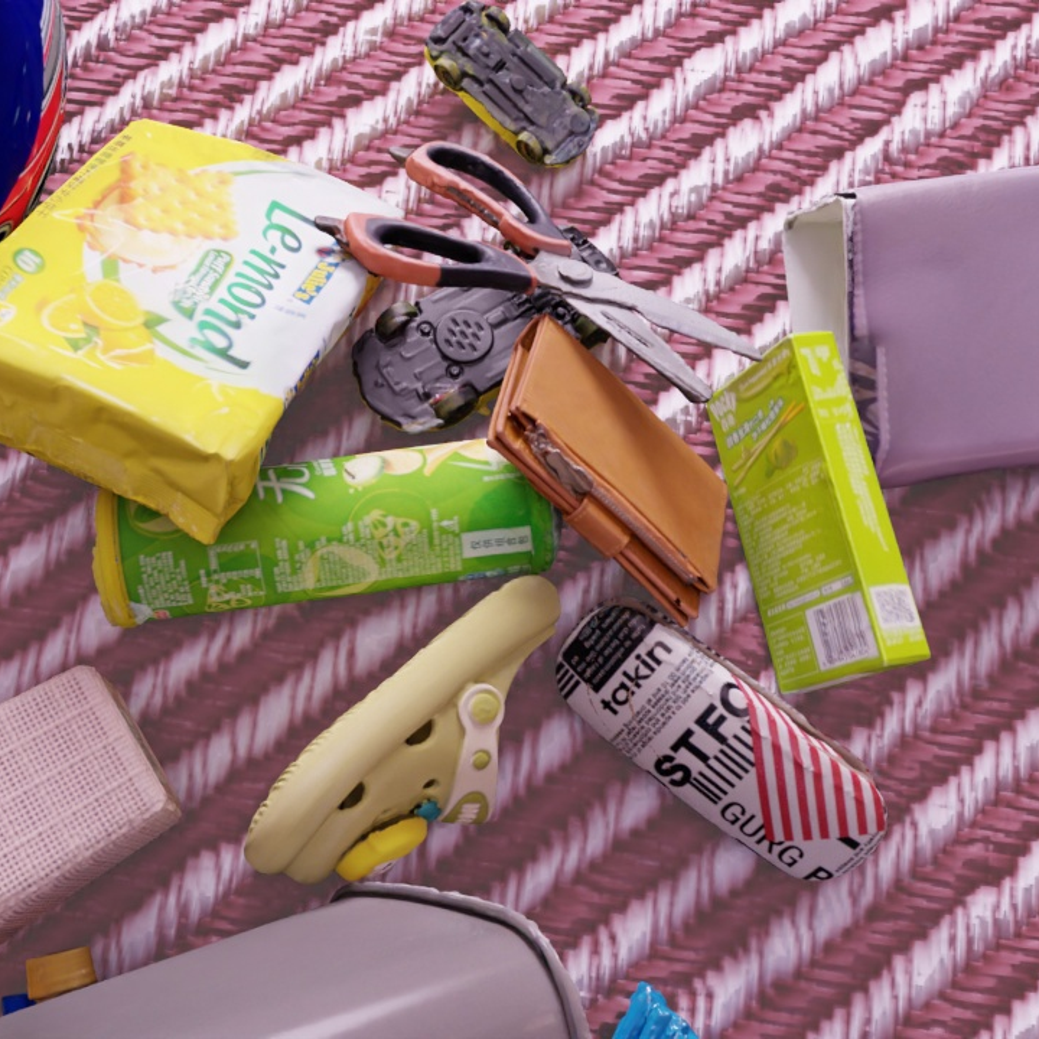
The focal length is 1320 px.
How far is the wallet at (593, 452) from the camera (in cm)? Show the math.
Edges: (508, 367), (717, 570)
Physical span parallel to the image plane ≈ 13.6 cm
Span in pixels = sqrt((717 - 508)^2 + (570 - 367)^2) = 291 px
Distance = focal length * physical span / span in pixels = 1320 * 13.6 / 291 = 61.7 cm
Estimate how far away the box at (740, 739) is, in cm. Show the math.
Edges: (574, 629), (868, 856)
Physical span parallel to the image plane ≈ 17.6 cm
Span in pixels = sqrt((868 - 574)^2 + (856 - 629)^2) = 371 px
Distance = focal length * physical span / span in pixels = 1320 * 17.6 / 371 = 62.6 cm
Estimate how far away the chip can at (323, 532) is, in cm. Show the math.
Edges: (91, 565), (551, 505)
Physical span parallel to the image plane ≈ 22.4 cm
Span in pixels = sqrt((551 - 91)^2 + (565 - 505)^2) = 464 px
Distance = focal length * physical span / span in pixels = 1320 * 22.4 / 464 = 63.7 cm
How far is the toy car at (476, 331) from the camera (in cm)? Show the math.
Edges: (358, 391), (616, 270)
Physical span parallel to the image plane ≈ 14.6 cm
Span in pixels = sqrt((616 - 358)^2 + (391 - 270)^2) = 285 px
Distance = focal length * physical span / span in pixels = 1320 * 14.6 / 285 = 67.6 cm
